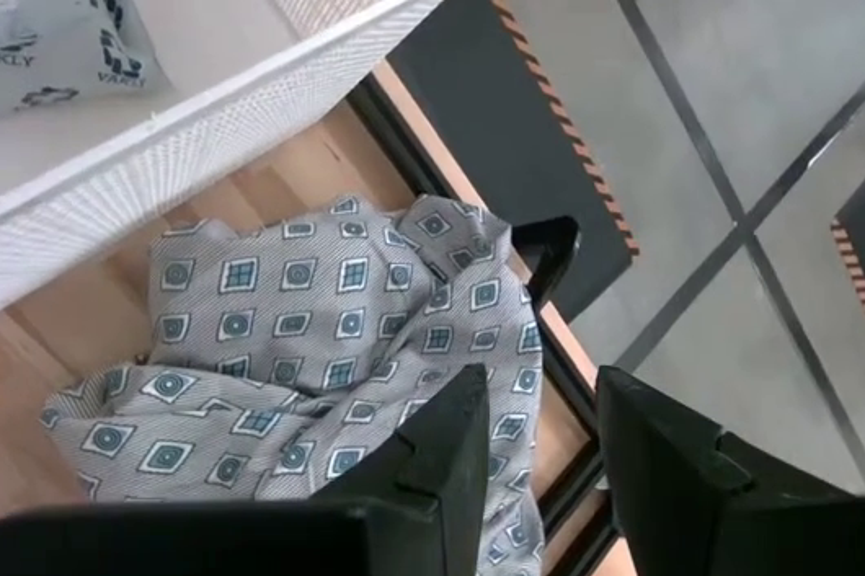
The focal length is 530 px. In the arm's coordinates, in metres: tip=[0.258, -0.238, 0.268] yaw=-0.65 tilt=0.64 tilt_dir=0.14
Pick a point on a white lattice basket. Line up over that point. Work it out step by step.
White lattice basket: pixel (82, 168)
Spot straight below the gripper: (341, 352)
Gap right in the picture ≈ -0.093 m
Gap up in the picture ≈ 0.049 m
Picture right, in the arm's axes = (cos(yaw), sin(yaw)) = (cos(-0.65), sin(-0.65)) = (0.796, -0.605)
Picture up, in the arm's axes = (-sin(yaw), cos(yaw)) = (0.605, 0.796)
Move = gap right × picture right + gap up × picture up = -0.093 × (0.796, -0.605) + 0.049 × (0.605, 0.796) = (-0.044, 0.095) m
Target = tip + move = (0.258, -0.238) + (-0.044, 0.095) = (0.214, -0.143) m
Distance to move = √((-0.044)² + 0.095²) = 0.105 m
Lined up before the move (within 0.02 m)? 0.105 ≥ 0.02, so no
